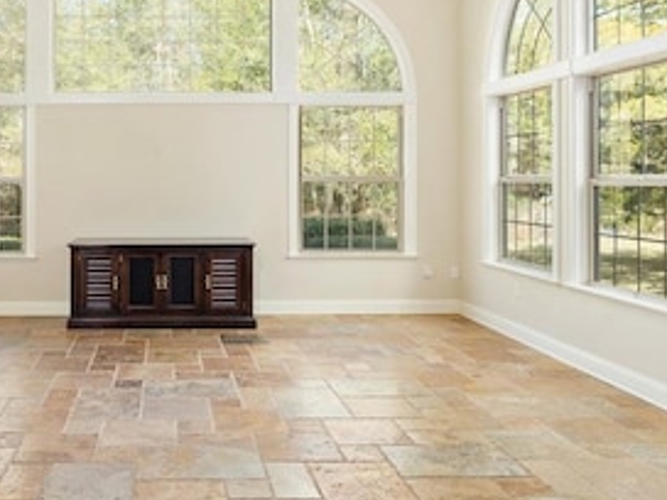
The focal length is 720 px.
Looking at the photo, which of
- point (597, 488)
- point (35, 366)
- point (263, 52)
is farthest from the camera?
point (263, 52)

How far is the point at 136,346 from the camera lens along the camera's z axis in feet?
18.5

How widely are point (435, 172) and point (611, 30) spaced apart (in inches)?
94.7

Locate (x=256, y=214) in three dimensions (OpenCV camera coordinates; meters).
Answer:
(-0.78, -0.35, 7.02)

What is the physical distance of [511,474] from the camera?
11.9ft

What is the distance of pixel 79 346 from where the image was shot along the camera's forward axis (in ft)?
18.1

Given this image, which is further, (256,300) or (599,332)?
(256,300)

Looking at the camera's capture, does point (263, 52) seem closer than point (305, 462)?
No

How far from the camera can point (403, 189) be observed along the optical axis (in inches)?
294

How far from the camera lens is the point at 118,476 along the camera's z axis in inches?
126

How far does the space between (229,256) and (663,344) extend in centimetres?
323

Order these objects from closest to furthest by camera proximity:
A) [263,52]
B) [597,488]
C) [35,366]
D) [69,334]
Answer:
[597,488] < [35,366] < [69,334] < [263,52]

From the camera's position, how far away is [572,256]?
573cm

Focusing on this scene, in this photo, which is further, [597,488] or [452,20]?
[452,20]

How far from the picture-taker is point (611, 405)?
4.84 m

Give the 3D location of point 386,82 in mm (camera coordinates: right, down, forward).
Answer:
(481, -1687, 7322)

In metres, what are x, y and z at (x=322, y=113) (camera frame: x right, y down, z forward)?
(-0.14, -1.36, 7.19)

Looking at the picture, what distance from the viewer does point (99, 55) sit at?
6.57 meters

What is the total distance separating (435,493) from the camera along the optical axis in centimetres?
335

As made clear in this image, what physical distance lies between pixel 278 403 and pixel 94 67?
3.95 m

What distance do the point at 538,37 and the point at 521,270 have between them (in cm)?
192

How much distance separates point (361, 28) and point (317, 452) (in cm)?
476

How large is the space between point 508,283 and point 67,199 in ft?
13.2
